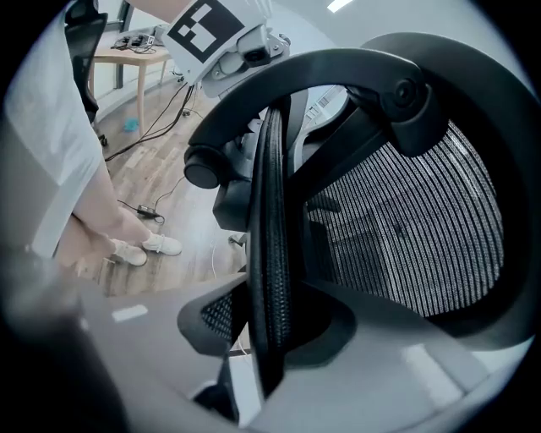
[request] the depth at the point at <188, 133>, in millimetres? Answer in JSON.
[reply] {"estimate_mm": 1103}
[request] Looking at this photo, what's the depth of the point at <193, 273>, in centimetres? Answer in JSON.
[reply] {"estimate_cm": 73.1}
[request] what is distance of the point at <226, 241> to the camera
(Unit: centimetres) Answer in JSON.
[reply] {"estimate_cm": 96.3}
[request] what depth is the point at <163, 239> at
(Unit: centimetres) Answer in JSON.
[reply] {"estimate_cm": 63.9}
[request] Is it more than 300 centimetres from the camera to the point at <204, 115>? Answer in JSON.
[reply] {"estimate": false}
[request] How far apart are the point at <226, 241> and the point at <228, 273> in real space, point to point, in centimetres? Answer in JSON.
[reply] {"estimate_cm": 24.7}
